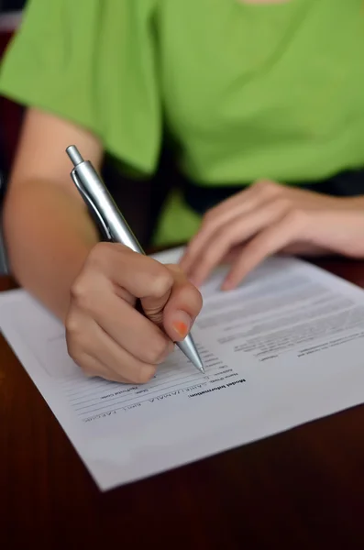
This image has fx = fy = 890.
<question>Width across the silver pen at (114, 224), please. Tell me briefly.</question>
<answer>12 mm</answer>
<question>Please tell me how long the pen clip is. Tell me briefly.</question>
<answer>Probably 40 mm.</answer>
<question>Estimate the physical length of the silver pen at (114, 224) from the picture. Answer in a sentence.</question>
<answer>I'd guess 133 mm.</answer>
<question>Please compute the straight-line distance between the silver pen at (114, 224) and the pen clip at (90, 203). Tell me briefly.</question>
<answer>Straight line: 17 mm.</answer>
